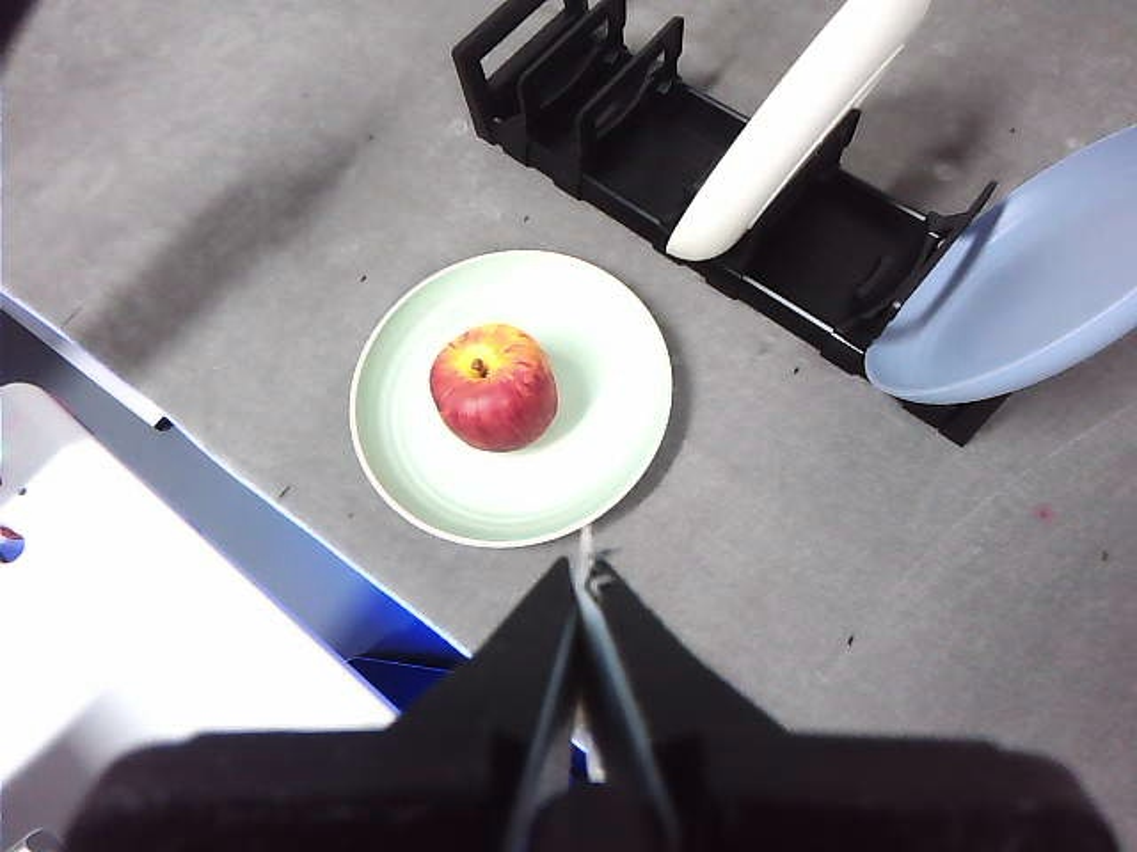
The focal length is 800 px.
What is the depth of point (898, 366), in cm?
45.8
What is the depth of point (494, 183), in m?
0.58
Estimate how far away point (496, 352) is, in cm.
45.2
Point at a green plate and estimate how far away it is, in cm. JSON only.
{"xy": [530, 496], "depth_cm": 48.3}
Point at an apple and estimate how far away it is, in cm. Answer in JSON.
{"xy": [491, 377], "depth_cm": 44.6}
